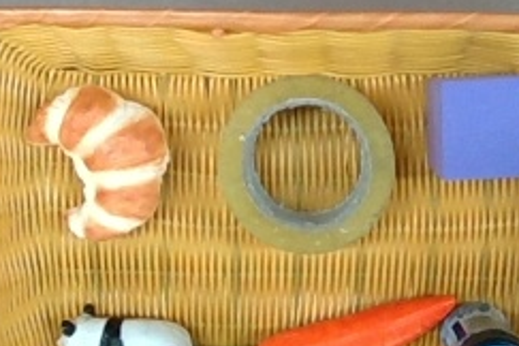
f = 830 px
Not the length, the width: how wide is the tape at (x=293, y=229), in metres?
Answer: I'd estimate 0.109 m.
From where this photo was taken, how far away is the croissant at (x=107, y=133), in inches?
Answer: Estimated at 20.3 in.
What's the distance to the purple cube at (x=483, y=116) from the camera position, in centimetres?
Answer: The purple cube at (x=483, y=116) sits about 49.8 cm away.
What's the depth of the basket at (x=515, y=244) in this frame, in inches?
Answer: About 22.4 in.
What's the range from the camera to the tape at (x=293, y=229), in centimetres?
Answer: Maybe 52.3 cm.
